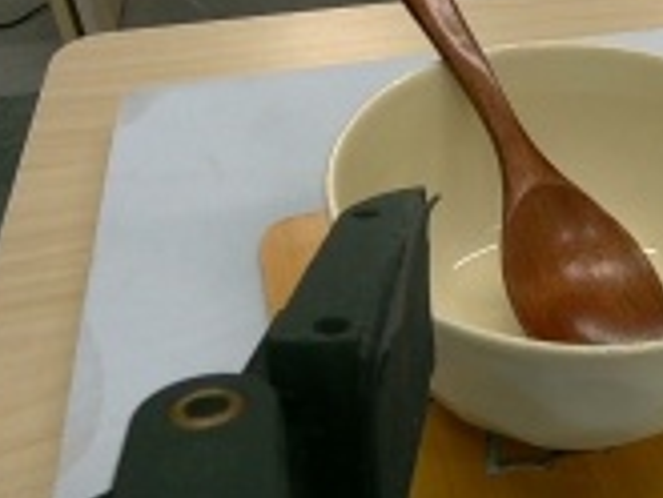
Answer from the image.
**What's the z-distance of point x=22, y=78 from the camera, in cm? Number only.**
175.6

**Which one is closer to the lens, the reddish-brown wooden spoon at x=568, y=263 or the cream round bowl at x=628, y=142, in this image?**
reddish-brown wooden spoon

**Tell me: point x=271, y=6 or the orange-brown square wooden coaster at x=588, y=483, which is nearer the camera?**
orange-brown square wooden coaster at x=588, y=483

**Can you tell if point x=62, y=194 is closer to the camera than point x=58, y=399? Write 1 for yes and 0 for no.**
0

**how far away is point x=174, y=2 from the camera in this shot
[cm] Number only.**
197.2

**Compute the depth of point x=138, y=391 in camera coordinates. [cm] Number only.**
26.3

**Between the cream round bowl at x=628, y=142 and the orange-brown square wooden coaster at x=588, y=483, how far is it, in cm? Number only.**
10.1

